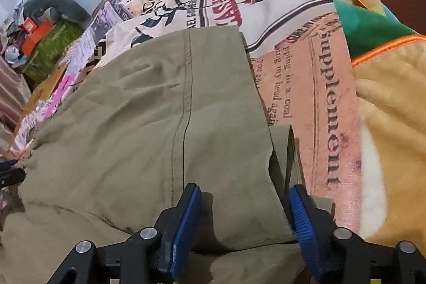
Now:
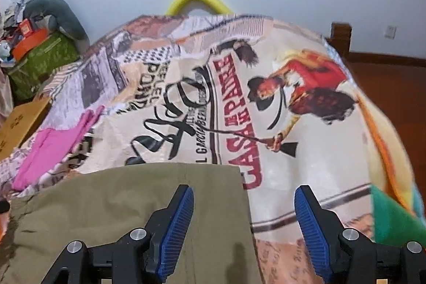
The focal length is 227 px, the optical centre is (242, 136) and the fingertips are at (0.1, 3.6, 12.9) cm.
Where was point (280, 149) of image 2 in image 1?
[256, 1]
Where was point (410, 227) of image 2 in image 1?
[380, 21]
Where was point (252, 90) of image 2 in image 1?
out of view
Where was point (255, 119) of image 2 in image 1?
out of view
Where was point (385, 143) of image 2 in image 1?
out of view
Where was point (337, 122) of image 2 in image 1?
out of view
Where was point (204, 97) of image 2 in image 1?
out of view
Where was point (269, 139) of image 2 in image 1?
[247, 0]
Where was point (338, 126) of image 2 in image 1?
out of view
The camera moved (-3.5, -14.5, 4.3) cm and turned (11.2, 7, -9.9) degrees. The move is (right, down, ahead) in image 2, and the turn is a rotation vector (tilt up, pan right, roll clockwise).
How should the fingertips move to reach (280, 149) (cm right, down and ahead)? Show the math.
Same point in image 1: (256, 1)
Lens distortion: too large to triangulate
Estimated depth ≈ 26.9 cm
Right of the camera ≈ 4.5 cm
Down from the camera ≈ 1.7 cm
Offset = (right, down, depth) − fingertips = (4.5, 1.7, 26.9) − (0.1, 3.6, 12.9) = (4.4, -1.9, 14.0) cm
If I closed now, would that point be between the fingertips? no
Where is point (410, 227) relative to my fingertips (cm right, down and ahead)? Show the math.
Same point in image 1: (380, 21)
Lens distortion: too large to triangulate
Estimated depth ≈ 16.4 cm
Right of the camera ≈ 16.6 cm
Down from the camera ≈ 9.1 cm
Offset = (right, down, depth) − fingertips = (16.6, 9.1, 16.4) − (0.1, 3.6, 12.9) = (16.5, 5.5, 3.5) cm
If I closed now, would that point be between the fingertips? no
